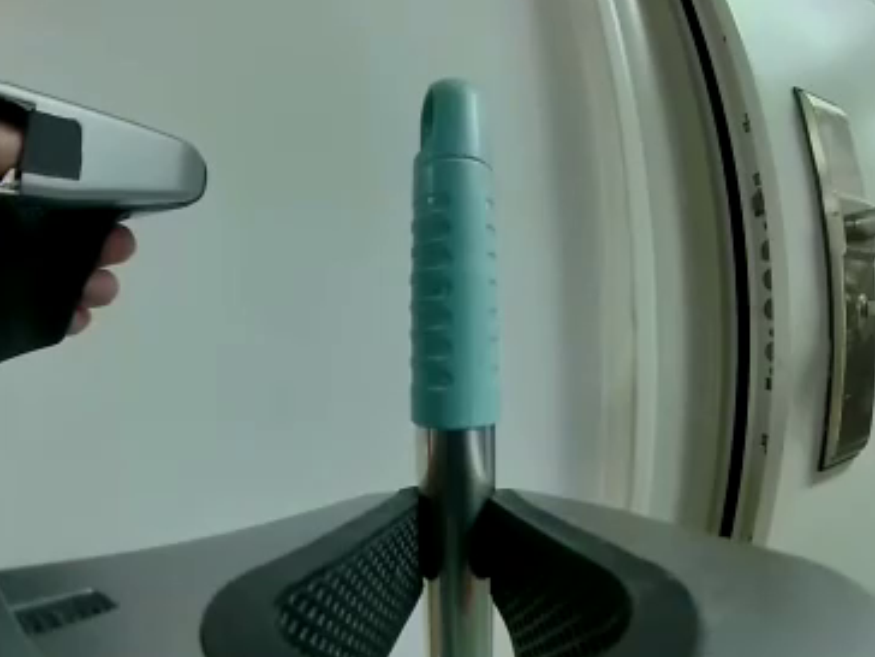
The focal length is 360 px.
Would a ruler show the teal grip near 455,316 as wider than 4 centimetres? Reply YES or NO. NO
